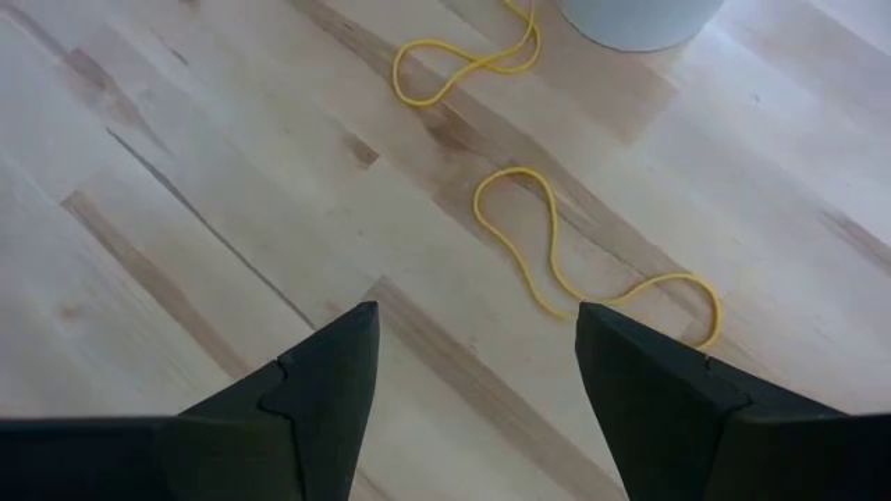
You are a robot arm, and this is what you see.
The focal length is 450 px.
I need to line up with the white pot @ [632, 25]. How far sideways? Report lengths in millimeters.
right by 81 mm
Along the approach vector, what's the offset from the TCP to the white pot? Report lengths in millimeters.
~148 mm
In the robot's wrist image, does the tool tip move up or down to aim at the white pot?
up
